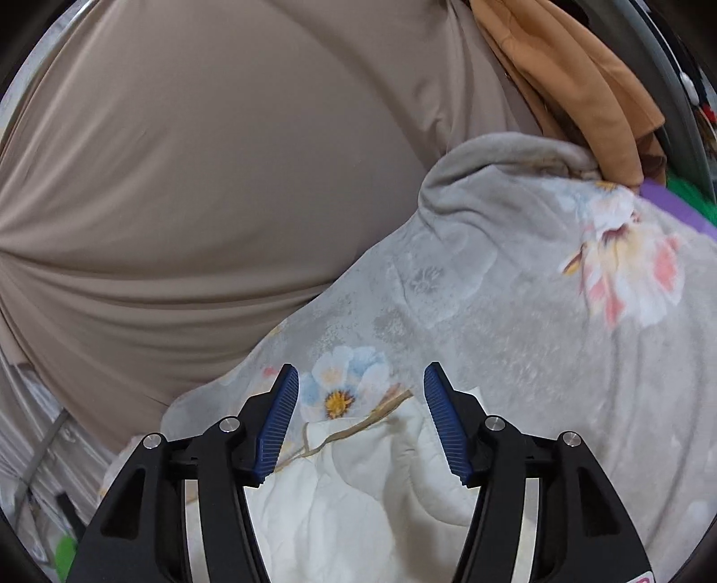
How far does pixel (429,337) lie from the point of view of this shot (millimetres)? Leave out the unit. 359
Which would the camera see as farther away: pixel (450,282) or pixel (238,250)? pixel (238,250)
Depth comparison between pixel (344,218) and pixel (582,216): which is farther? pixel (344,218)
Compute the norm of the vector from pixel (559,233) to pixel (582,216). Measure in millimetres. Leave out the unit. 50
Of the two, pixel (559,233) and pixel (378,227), which one is farther back? pixel (378,227)
What is the Euclidean distance between pixel (429,337) and pixel (378,227) (millimetres)? Leave out the unit. 301
If I drew a straight line from pixel (344,218) to pixel (450,282), how long would it be (millimetres)? Leave out the unit. 260
